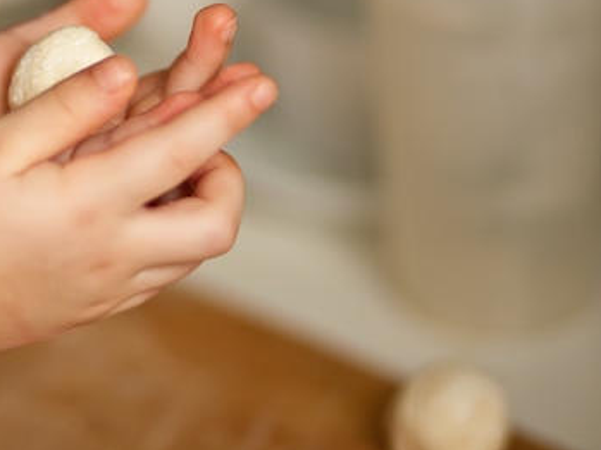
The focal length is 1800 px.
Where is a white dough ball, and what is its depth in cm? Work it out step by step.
Pixel: (55, 61)
Edge pixels: (7, 93), (99, 35)
Size in pixels = sqrt((99 - 7)**2 + (93 - 35)**2) = 109 px
Physical size ~ 3.1 cm
Distance from the camera = focal length * physical size / size in pixels = 1800 * 3.1 / 109 = 51.2 cm
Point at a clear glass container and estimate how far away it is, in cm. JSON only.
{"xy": [500, 83], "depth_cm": 66.6}
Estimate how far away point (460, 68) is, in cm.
66.8
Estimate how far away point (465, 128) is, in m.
0.68
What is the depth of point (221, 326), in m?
0.69
